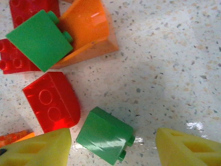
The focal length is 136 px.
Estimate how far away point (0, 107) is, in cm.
15.3
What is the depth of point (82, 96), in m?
0.13
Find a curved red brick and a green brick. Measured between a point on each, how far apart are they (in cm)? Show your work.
Curved red brick: pixel (51, 101), depth ≈ 11.0 cm
Green brick: pixel (106, 135), depth ≈ 10.9 cm
Offset across the image ≈ 5.2 cm
Depth offset = 11.0 - 10.9 = 0.1 cm
Distance = √(offset across the image² + depth offset²) = √(5.2² + 0.1²) = 5.2 cm
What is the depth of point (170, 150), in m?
0.07
